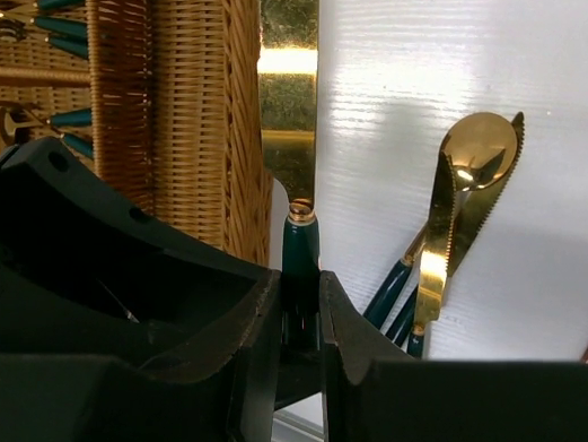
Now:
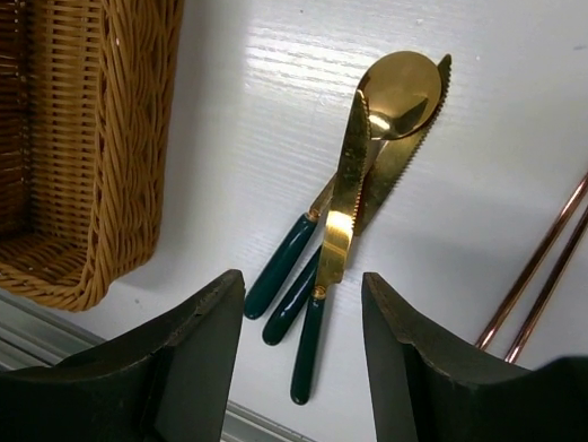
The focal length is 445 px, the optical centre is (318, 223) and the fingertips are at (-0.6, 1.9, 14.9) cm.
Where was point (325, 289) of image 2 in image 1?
[423, 327]
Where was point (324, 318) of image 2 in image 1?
[424, 353]
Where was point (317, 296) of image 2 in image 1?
[417, 333]
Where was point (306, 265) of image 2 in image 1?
[404, 305]
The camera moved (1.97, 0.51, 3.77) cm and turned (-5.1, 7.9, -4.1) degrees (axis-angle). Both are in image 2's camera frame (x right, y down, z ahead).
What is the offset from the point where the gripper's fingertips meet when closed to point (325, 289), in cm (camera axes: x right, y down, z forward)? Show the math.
Same point in image 1: (423, 327)
Lens distortion: small
Corrected for the turn = (423, 327) rotated by (5.1, -7.9, 4.1) degrees = (353, 289)
Parallax in x = 353 - 325 = 28 px
Pixels from centre = 353 - 318 = 35 px
Depth = (focal length * move right - pixels from centre * move ahead) / parallax = (445 * 1.97 - 35 * 3.77) / 28 = (876.65 - 131.95) / 28 = 744.7 / 28 = 26.6 cm
Right of the camera = (x - centre x) * depth / focal length = (325 - 318) * 26.6 / 445 = 0.4 cm
Down from the camera = (y - centre y) * depth / focal length = (289 - 223) * 26.6 / 445 = 3.9 cm
Offset = (right, down, depth) - fingertips = (0.4, 3.9, 26.6) - (-0.6, 1.9, 14.9) = (1.0, 2.0, 11.7) cm
Would the fingertips close on that exact spot? no
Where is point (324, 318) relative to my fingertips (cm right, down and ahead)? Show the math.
Same point in image 1: (424, 353)
Lens distortion: small
Corrected for the turn = (424, 353) rotated by (5.1, -7.9, 4.1) degrees = (352, 313)
Parallax in x = 352 - 324 = 28 px
Pixels from centre = 352 - 318 = 34 px
Depth = (focal length * move right - pixels from centre * move ahead) / parallax = (445 * 1.97 - 34 * 3.77) / 28 = (876.65 - 128.18) / 28 = 748.47 / 28 = 26.7 cm
Right of the camera = (x - centre x) * depth / focal length = (324 - 318) * 26.7 / 445 = 0.4 cm
Down from the camera = (y - centre y) * depth / focal length = (318 - 223) * 26.7 / 445 = 5.7 cm
Offset = (right, down, depth) - fingertips = (0.4, 5.7, 26.7) - (-0.6, 1.9, 14.9) = (1.0, 3.8, 11.8) cm
Would the fingertips close on that exact spot? no
